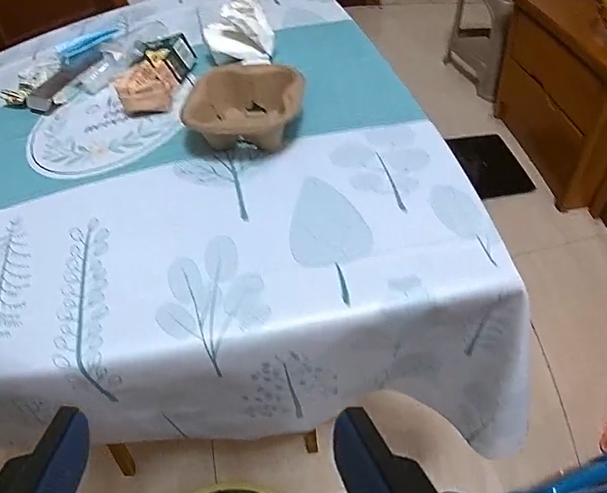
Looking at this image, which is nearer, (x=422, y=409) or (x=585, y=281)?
(x=422, y=409)

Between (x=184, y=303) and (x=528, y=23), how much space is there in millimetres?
1317

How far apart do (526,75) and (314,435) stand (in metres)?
1.180

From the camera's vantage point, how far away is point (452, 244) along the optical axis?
31.3 cm

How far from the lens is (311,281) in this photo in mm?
298

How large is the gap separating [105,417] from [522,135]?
56.55 inches

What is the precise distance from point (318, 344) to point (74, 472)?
21.1cm

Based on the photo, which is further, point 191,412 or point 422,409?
point 422,409

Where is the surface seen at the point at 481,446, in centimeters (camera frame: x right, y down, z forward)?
(18.8, 19.1, 40.1)

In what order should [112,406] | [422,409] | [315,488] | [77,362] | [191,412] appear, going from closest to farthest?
1. [77,362]
2. [112,406]
3. [191,412]
4. [315,488]
5. [422,409]

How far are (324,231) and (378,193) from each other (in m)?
0.057

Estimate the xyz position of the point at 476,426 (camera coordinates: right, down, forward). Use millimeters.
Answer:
(176, 166, 395)

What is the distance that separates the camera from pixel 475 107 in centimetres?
149.4

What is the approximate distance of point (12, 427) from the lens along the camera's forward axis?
326 millimetres

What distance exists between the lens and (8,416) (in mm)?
304

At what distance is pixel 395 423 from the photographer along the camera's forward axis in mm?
860

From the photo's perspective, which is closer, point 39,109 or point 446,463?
point 39,109

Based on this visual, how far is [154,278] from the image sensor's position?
307 mm

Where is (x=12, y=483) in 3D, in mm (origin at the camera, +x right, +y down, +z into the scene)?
(-59, 49, 71)

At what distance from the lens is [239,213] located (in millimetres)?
340

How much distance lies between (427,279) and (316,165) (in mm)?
133

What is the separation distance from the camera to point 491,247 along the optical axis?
12.20 inches

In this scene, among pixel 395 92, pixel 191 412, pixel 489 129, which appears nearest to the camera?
pixel 191 412
